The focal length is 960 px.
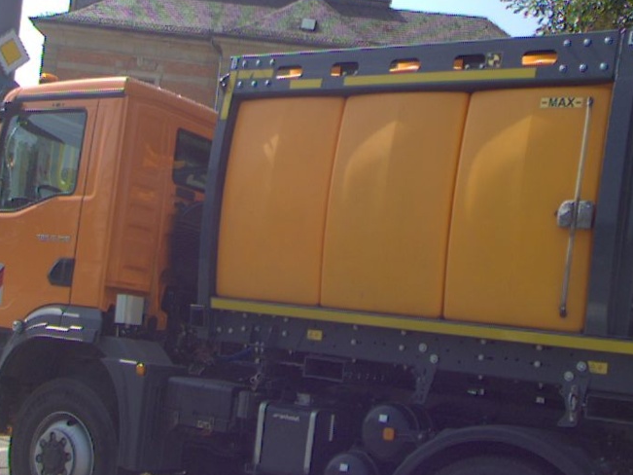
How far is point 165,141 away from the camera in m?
6.74

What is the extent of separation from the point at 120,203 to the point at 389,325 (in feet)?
7.38

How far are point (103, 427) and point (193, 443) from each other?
2.05ft

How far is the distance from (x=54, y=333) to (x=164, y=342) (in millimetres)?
731

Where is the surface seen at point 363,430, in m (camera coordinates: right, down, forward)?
(0.26, 1.05, 5.38)

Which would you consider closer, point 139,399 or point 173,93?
point 139,399

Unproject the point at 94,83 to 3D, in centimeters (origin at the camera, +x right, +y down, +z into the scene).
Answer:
(-152, -101, 662)

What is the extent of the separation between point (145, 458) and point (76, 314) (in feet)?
3.48

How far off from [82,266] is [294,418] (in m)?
1.83

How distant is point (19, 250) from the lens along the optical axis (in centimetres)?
666

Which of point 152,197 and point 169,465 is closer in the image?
point 169,465

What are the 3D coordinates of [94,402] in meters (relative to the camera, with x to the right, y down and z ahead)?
(-1.44, 1.02, 6.10)

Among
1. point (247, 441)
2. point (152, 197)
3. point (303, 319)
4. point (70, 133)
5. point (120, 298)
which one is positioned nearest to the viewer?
point (303, 319)

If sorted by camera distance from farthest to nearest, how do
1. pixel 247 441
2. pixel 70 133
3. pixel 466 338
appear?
1. pixel 70 133
2. pixel 247 441
3. pixel 466 338

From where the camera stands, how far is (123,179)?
6.38 metres

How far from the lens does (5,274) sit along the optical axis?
6812mm

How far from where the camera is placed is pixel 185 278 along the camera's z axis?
262 inches

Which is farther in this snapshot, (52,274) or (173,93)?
(173,93)

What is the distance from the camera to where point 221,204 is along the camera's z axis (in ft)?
19.0

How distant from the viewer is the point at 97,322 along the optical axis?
6107mm

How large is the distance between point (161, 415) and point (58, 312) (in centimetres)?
107

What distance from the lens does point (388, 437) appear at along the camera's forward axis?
16.4 ft

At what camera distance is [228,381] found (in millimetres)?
6257
